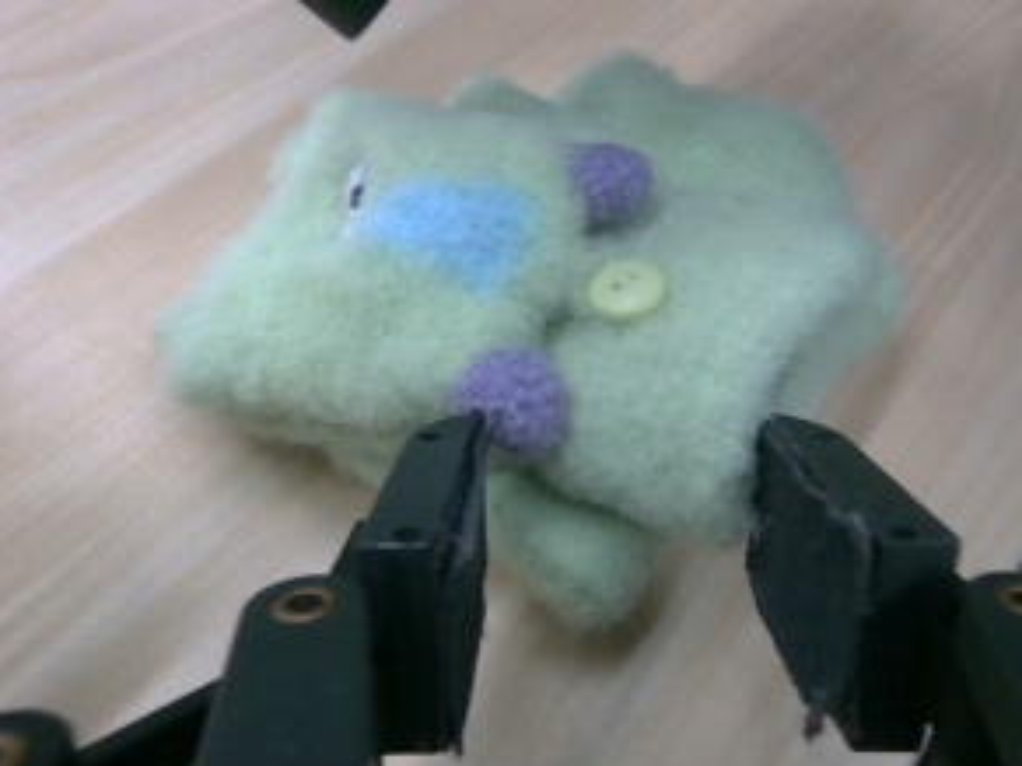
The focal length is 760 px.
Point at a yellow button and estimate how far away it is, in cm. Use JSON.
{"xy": [628, 288], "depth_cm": 11.8}
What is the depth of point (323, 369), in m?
0.12
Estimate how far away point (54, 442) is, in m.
0.14
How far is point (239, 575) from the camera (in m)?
0.13
